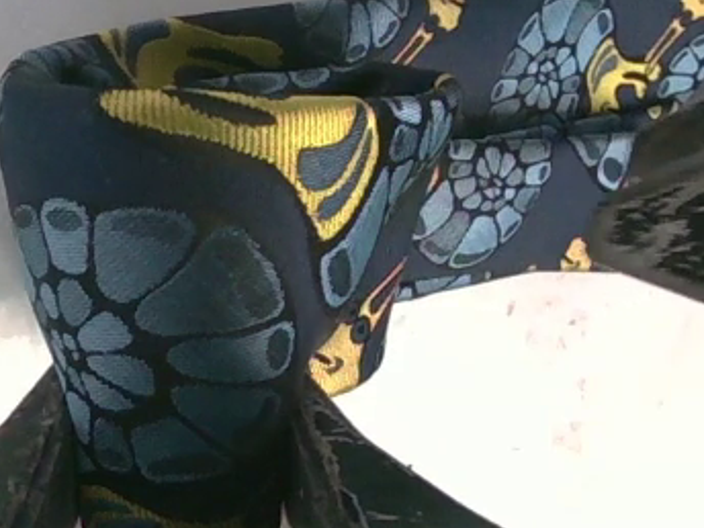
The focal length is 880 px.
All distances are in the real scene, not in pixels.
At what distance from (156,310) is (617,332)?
0.194m

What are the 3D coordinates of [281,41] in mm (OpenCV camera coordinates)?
(-13, -41, 161)

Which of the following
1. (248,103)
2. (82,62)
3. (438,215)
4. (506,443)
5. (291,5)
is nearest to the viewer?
(248,103)

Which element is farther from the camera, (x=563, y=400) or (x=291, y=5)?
(x=563, y=400)

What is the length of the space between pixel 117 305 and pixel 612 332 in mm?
195

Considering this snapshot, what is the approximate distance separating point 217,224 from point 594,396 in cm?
19.8

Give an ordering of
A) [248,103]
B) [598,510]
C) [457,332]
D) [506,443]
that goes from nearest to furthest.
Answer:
[248,103] → [457,332] → [506,443] → [598,510]

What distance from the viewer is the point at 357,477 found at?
95 millimetres

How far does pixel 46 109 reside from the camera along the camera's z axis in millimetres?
93

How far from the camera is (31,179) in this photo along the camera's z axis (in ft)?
0.315

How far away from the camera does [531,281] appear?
0.237 m

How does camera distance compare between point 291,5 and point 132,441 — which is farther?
point 291,5

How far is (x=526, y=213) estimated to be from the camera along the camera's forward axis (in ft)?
0.677

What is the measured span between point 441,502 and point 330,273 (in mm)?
34

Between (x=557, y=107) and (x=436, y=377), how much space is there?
0.235 ft

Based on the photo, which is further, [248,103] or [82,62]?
[82,62]

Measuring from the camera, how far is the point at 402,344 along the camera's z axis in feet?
0.717

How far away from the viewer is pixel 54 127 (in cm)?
9.3

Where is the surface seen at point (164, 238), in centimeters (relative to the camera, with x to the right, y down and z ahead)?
(-2.1, -0.3, 9.6)

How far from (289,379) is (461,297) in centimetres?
12.0

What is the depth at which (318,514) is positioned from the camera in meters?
0.099

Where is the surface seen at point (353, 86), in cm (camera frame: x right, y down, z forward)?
(0.0, -2.5, 12.6)

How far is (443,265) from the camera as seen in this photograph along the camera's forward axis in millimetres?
202
